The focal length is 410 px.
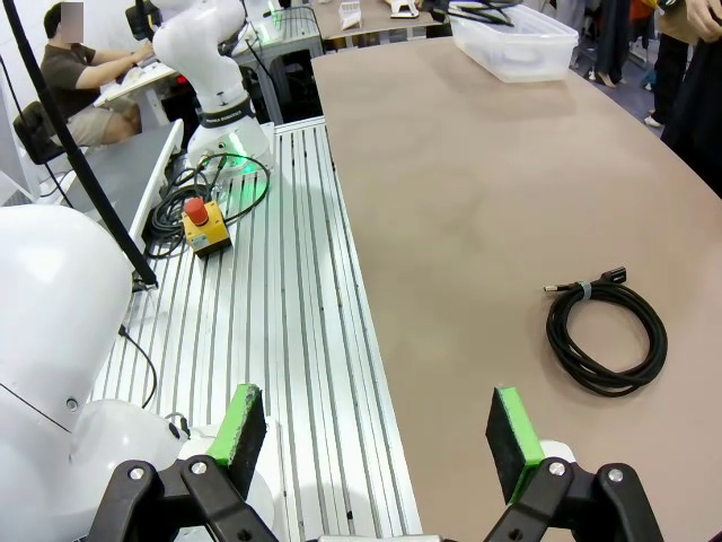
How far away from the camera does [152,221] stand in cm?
80.2

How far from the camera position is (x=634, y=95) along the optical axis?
8.450ft

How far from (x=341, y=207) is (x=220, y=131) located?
352 millimetres

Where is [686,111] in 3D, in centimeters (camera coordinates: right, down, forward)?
(67.8, -35.3, 59.8)

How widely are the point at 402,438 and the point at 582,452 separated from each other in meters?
0.16

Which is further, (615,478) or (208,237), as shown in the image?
(208,237)

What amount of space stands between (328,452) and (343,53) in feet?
3.17

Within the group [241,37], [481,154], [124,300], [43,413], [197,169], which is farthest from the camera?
[241,37]

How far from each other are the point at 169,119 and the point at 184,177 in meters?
1.80

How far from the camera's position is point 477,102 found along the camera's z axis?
2.301 ft

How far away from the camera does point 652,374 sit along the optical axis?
310 mm

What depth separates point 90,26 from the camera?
6.676ft

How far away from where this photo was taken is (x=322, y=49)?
1797 millimetres

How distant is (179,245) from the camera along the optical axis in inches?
30.68

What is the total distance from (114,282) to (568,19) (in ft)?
13.72

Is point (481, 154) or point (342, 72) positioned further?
point (342, 72)

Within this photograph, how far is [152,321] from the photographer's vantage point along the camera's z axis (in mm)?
661

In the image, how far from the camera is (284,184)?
855 mm

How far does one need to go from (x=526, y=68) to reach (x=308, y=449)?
800 mm

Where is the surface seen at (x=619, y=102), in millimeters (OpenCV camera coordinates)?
(2000, -1379, 2495)

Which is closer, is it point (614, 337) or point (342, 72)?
point (614, 337)

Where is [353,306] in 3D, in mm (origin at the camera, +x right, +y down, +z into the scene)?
(-13, 40, 618)

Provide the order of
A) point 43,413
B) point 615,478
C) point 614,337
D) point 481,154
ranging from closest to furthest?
point 615,478, point 43,413, point 614,337, point 481,154
